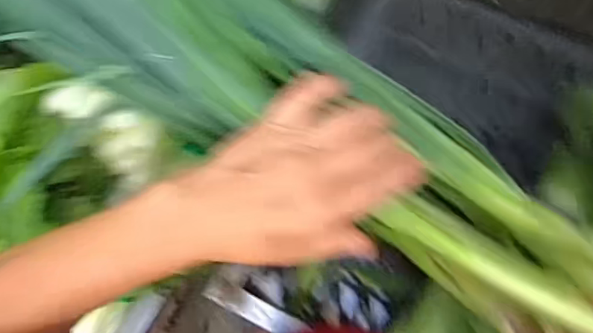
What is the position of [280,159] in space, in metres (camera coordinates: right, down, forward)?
(-0.010, -0.005, 0.313)

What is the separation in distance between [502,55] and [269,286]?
1.235 ft

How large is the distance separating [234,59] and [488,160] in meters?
0.214

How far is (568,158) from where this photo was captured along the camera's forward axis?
0.636 metres

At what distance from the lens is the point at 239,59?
370 mm

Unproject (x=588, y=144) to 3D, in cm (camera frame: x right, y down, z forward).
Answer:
(29.9, -2.5, 62.3)

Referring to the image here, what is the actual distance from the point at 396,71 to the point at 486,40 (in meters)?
0.104

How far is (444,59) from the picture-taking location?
67.4 centimetres

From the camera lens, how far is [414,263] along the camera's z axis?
528mm

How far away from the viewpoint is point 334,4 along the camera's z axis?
671mm

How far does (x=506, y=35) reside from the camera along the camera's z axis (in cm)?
65.3

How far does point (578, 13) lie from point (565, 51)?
95 mm

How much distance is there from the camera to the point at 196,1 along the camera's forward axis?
1.223 ft

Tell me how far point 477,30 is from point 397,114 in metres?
0.299

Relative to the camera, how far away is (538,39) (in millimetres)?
649

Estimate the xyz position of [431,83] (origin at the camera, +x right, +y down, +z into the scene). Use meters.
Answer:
(0.158, -0.103, 0.687)

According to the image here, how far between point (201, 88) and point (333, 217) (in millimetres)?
133

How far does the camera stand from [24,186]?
0.398m
